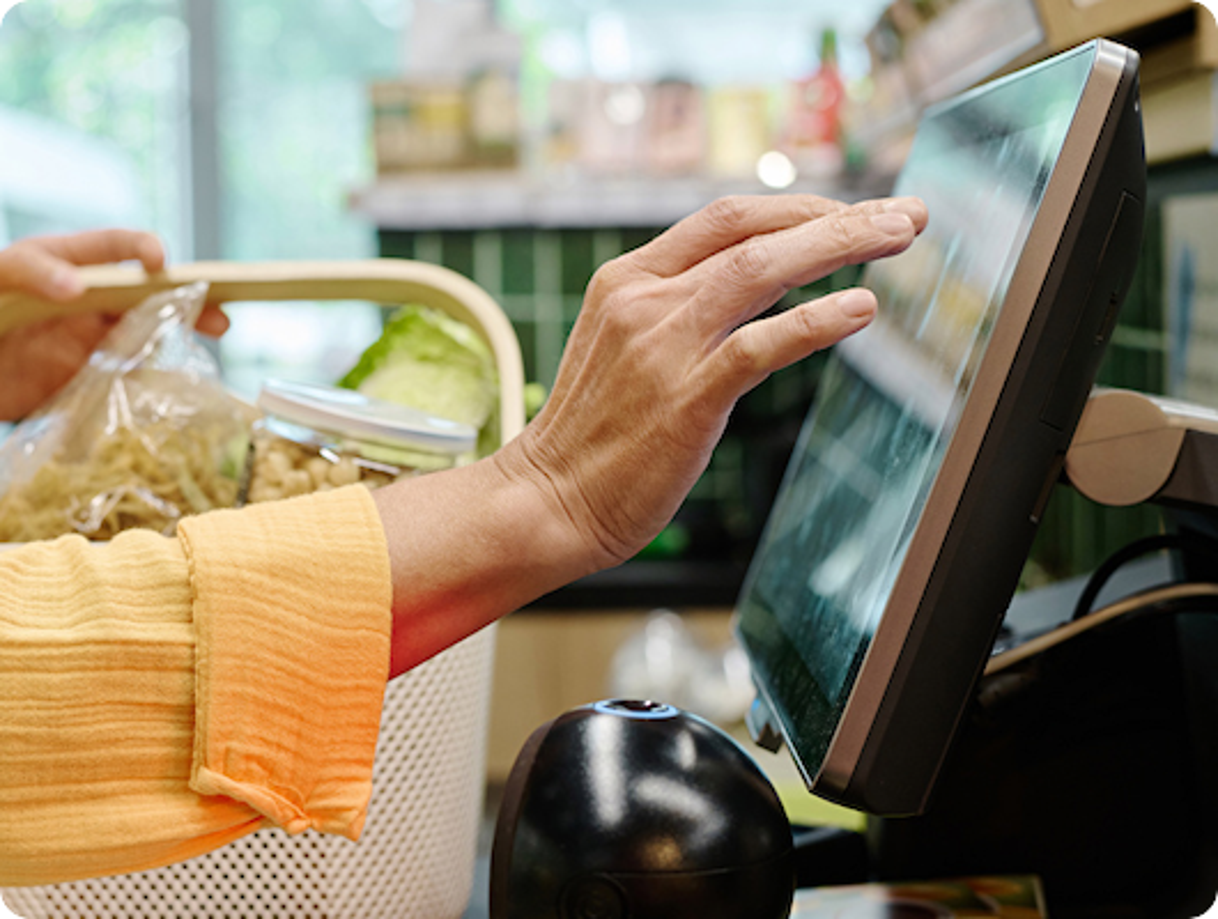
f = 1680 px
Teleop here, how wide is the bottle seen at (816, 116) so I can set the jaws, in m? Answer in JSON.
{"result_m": 0.063}

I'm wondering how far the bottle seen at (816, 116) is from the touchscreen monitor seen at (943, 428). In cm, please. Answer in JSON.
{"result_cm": 150.3}

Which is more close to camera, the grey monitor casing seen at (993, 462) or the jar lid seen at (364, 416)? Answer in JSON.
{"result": "grey monitor casing"}

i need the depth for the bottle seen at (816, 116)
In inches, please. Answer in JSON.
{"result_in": 79.1}

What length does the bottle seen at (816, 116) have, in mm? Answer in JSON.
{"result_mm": 180}

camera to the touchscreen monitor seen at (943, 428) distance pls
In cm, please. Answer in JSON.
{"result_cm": 56.5}

